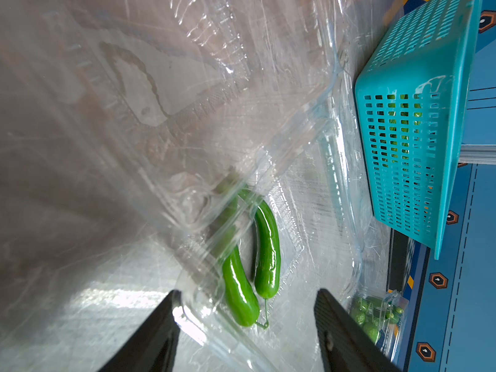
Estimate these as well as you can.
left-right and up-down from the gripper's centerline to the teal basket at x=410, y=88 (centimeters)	right 17, up 7
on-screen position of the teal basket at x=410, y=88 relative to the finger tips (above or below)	above
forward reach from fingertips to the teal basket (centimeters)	18
